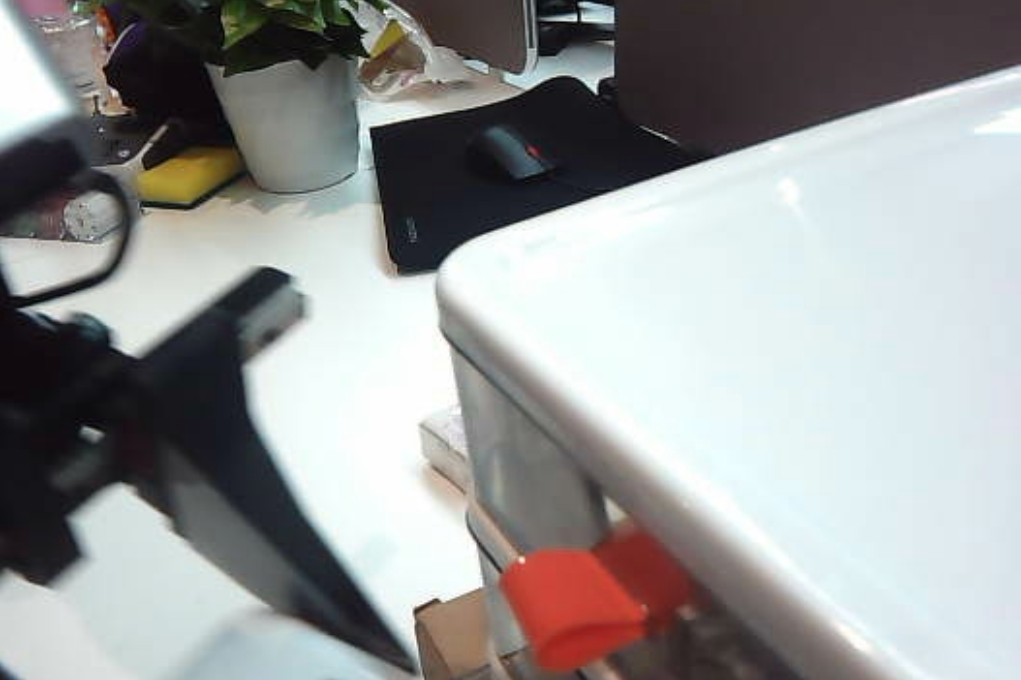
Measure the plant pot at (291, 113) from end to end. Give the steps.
Real size ≈ 13.5 cm
Opposite edges: (280, 64), (290, 192)
Size in pixels = √((290 − 280)² + (192 − 64)²) = 128 px
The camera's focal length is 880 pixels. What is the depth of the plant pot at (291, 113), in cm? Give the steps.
Depth = focal length × real size / size in pixels = 880 × 13.5 / 128 = 92.8 cm
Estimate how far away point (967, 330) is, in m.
0.122
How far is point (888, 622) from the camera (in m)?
0.083
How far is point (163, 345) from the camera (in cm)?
19.6
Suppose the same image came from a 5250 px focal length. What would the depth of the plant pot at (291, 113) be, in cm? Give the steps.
Depth = focal length × real size / size in pixels = 5250 × 13.5 / 128 = 553.7 cm
